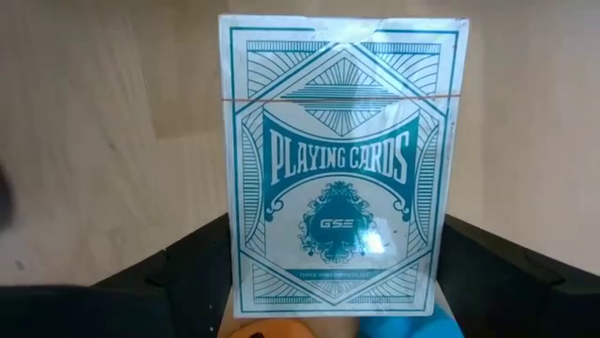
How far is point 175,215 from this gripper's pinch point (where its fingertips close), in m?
0.099

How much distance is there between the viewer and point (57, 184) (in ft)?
0.511

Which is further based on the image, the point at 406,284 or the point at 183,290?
the point at 406,284

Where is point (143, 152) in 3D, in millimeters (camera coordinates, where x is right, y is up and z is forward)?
(-83, 9, 159)

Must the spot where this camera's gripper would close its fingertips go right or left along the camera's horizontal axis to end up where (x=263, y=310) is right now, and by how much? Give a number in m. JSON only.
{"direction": "left", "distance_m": 0.023}

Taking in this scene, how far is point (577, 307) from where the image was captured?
0.169 ft

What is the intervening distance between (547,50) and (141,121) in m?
0.237

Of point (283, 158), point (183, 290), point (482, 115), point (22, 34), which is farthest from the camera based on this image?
point (482, 115)

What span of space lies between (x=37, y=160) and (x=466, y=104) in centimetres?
23.7

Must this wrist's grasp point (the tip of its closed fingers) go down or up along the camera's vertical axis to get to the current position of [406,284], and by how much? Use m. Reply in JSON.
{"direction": "down", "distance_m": 0.018}

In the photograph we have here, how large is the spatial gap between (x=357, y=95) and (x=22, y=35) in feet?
0.539

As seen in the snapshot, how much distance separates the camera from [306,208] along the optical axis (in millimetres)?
91

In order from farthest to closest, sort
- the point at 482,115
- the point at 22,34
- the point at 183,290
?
the point at 482,115 → the point at 22,34 → the point at 183,290

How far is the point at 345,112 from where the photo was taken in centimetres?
8.4

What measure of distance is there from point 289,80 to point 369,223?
48 millimetres

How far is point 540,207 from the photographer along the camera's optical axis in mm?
198

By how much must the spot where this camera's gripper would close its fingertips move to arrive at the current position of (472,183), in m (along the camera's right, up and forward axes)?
(0.096, 0.010, 0.080)

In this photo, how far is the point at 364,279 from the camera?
9.7cm

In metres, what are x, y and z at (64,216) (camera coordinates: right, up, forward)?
(-0.126, -0.024, 0.159)

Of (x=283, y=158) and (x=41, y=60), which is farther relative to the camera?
(x=41, y=60)

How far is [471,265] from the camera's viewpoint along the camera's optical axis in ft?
0.256

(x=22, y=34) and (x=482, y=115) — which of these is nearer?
(x=22, y=34)

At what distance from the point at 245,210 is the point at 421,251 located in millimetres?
56

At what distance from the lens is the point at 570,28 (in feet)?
0.591

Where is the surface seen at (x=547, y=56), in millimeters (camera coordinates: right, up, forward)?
(149, 69, 181)

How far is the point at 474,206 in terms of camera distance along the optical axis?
0.192 m

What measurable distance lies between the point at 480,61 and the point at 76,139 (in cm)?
22.6
